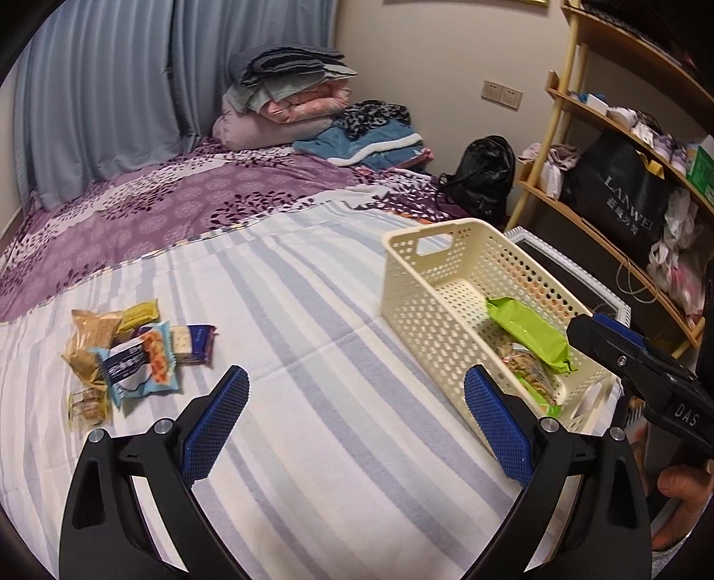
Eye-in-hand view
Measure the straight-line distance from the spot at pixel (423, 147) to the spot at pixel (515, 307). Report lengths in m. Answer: 1.145 meters.
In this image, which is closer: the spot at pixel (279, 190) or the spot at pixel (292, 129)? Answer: The spot at pixel (279, 190).
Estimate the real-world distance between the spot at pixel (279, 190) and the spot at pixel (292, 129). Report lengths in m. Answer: 0.544 meters.
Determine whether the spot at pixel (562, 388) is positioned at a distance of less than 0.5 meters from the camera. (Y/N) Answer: Y.
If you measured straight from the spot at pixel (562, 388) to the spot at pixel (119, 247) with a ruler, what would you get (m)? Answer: 0.984 meters.
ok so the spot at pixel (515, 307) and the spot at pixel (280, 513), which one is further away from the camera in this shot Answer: The spot at pixel (515, 307).
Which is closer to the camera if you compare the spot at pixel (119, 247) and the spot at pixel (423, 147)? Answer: The spot at pixel (119, 247).
